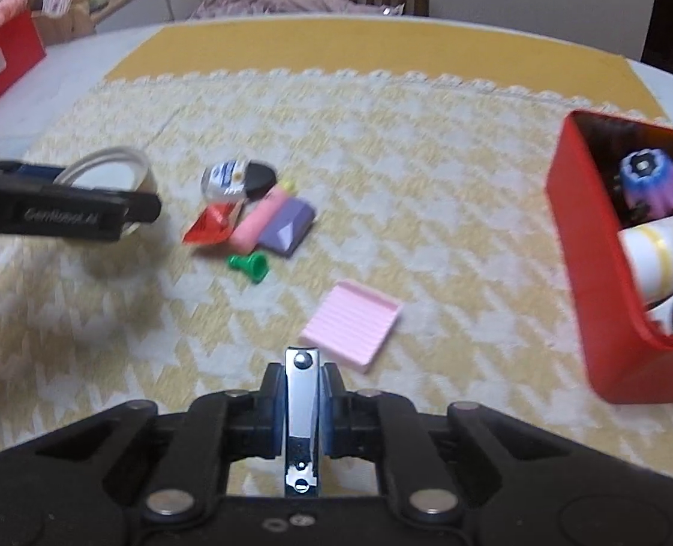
**is point [445, 425] more distant from the lens than the pink ridged tray located at [352, 325]
True or false?**
False.

**is the red box located at [613, 292] more distant from the lens than the red packet located at [209, 226]
True or false?**
False.

**is the green peg located at [251, 267] more distant from the lens than point [306, 70]
True or false?**
False.

**is point [583, 246] more distant from the lens than the purple block located at [287, 223]
True or false?**
False.

**is point [331, 287] more distant from the lens than the black-capped case located at [236, 177]
True or false?**
False.

**what depth is the pink tube located at [257, 220] at
No need to be exact. Don't use digits.**
Eleven inches.

